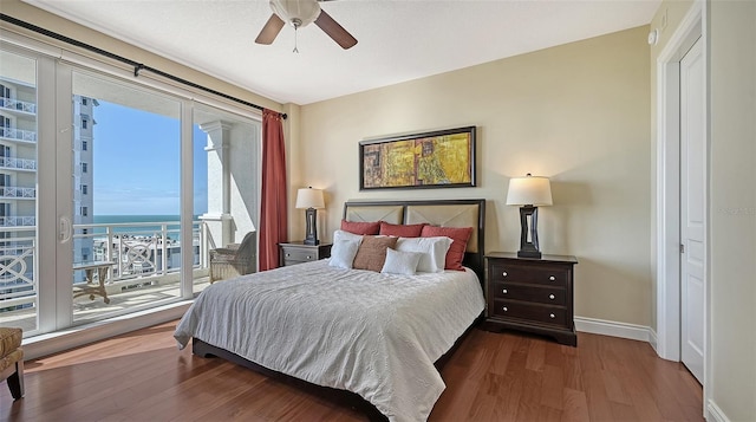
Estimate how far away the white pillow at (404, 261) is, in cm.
288.9
